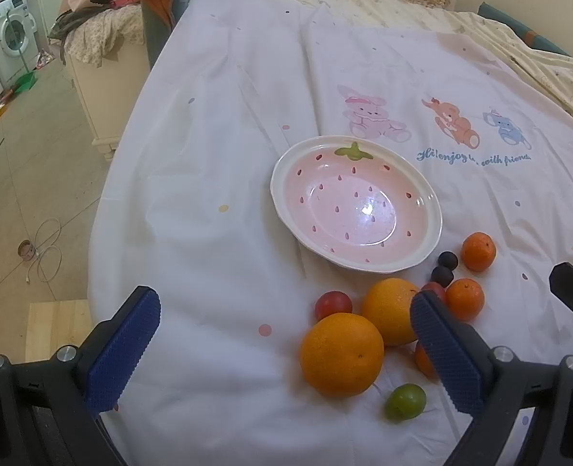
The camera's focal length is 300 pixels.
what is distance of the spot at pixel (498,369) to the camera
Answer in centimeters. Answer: 5.8 centimeters
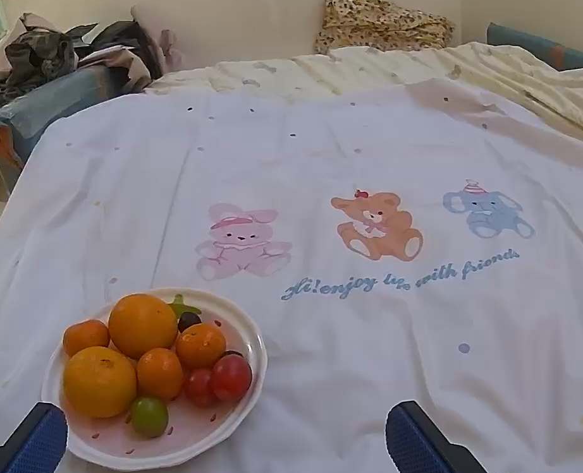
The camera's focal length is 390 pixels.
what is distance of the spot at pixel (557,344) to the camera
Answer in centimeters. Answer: 28.6 centimeters
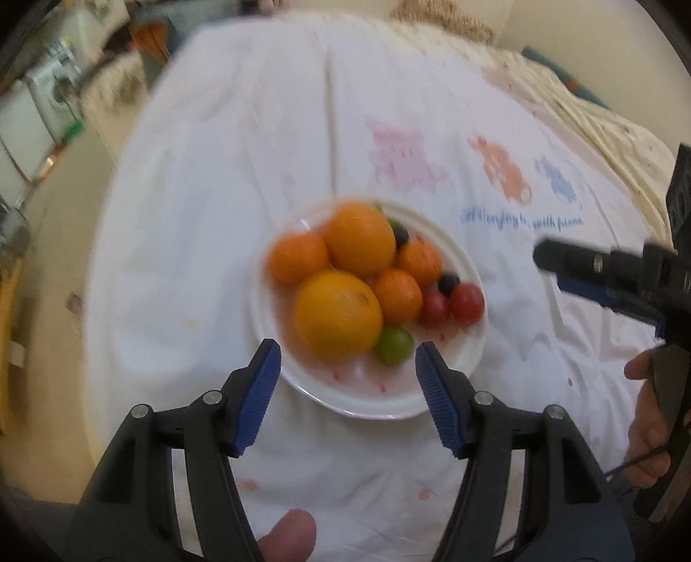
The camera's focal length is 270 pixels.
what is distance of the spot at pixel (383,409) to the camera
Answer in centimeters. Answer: 16.4 centimeters
